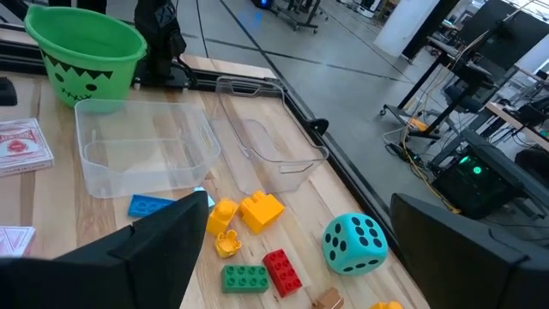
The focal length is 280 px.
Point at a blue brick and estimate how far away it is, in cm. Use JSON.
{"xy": [146, 204], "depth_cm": 41.7}
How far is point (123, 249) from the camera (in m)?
0.062
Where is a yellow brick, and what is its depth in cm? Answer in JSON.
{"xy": [226, 209], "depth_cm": 42.6}
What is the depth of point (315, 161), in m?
0.528
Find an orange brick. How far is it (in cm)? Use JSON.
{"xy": [262, 209], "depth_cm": 48.2}
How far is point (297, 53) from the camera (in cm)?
432.3
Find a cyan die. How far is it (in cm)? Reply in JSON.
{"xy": [355, 249], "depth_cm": 44.5}
